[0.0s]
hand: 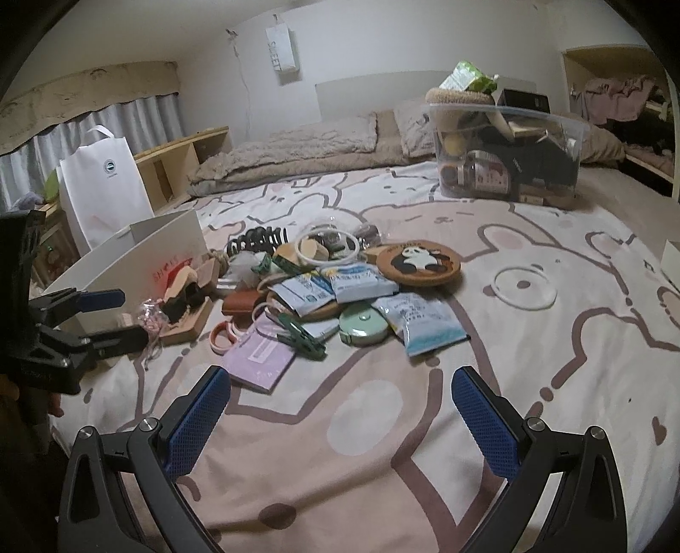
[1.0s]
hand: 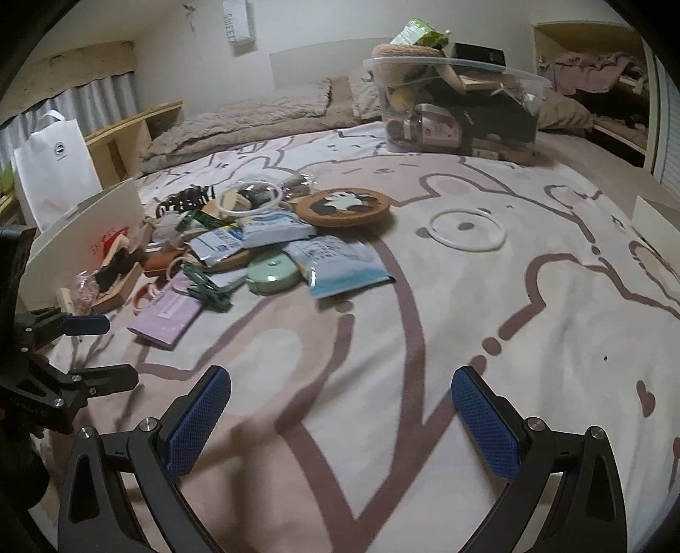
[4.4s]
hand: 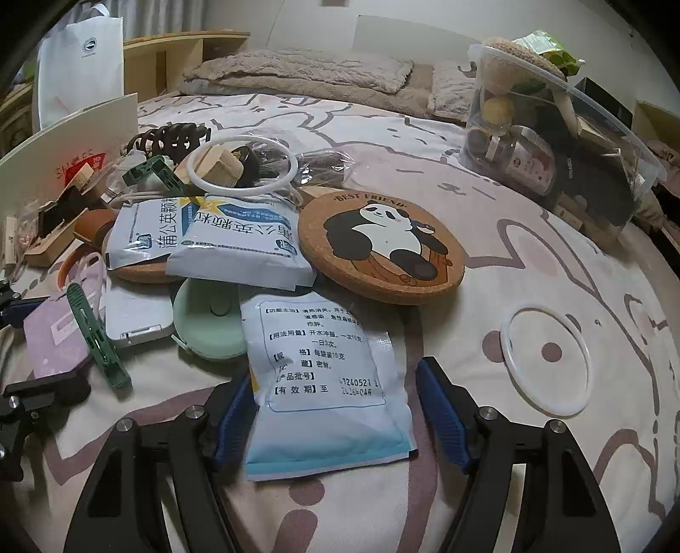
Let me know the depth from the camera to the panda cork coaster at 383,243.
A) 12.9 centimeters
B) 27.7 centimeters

A

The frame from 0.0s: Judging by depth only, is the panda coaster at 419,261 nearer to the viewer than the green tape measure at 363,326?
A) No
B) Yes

A

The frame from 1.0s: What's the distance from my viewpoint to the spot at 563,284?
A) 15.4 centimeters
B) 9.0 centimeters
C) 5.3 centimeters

A

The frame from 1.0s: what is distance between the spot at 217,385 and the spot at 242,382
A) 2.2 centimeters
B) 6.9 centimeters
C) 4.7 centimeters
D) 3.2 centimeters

C

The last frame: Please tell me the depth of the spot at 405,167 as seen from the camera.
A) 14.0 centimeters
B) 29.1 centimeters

B

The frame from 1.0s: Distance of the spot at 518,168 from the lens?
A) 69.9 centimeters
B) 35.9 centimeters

B

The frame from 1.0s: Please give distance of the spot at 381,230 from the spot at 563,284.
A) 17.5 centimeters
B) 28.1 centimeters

A

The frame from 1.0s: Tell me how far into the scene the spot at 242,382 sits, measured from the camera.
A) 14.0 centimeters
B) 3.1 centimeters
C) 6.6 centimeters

A

